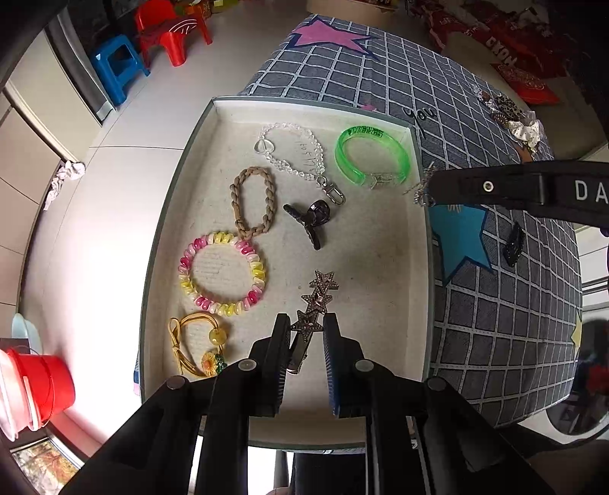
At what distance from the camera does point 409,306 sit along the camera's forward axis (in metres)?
0.185

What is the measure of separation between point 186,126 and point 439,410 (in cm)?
117.9

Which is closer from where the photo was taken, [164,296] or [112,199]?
[164,296]

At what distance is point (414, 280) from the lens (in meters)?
0.184

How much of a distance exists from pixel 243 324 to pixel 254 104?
205 millimetres

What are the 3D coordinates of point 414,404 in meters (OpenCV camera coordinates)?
(0.034, 0.046, 0.059)

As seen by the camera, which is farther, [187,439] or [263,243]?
[263,243]

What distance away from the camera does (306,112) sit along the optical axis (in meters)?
0.202

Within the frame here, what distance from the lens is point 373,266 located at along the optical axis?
189 millimetres

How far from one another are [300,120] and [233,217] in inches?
4.87

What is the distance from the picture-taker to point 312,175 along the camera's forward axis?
0.650 ft

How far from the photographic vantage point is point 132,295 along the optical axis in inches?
26.39

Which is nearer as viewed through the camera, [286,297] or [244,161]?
[286,297]

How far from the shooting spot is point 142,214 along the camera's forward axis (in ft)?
2.410

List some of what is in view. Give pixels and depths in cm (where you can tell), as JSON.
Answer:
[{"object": "star hair clip", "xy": [318, 297], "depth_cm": 13.0}, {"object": "shallow cream tray", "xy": [380, 336], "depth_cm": 17.7}, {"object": "green bangle", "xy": [371, 156]}]

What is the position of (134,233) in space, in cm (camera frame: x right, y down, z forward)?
(-65.8, -10.1, 71.6)

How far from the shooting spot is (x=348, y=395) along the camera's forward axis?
66mm

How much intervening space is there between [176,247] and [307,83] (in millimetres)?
250
